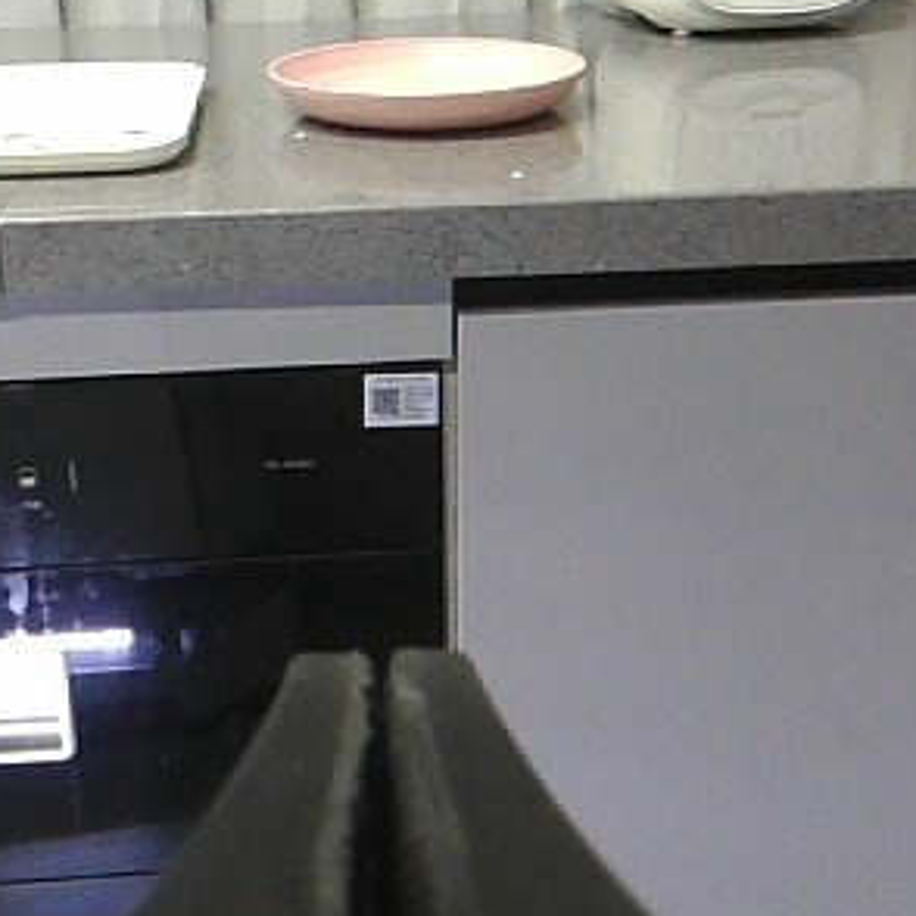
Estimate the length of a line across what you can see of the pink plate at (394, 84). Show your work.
Actual span ~ 17.7 cm
Opposite edges: (275, 84), (574, 84)
Span in the image = 574 - 275 = 299 px
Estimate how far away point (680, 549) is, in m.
0.85
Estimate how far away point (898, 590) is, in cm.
86.3
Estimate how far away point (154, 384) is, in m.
0.80
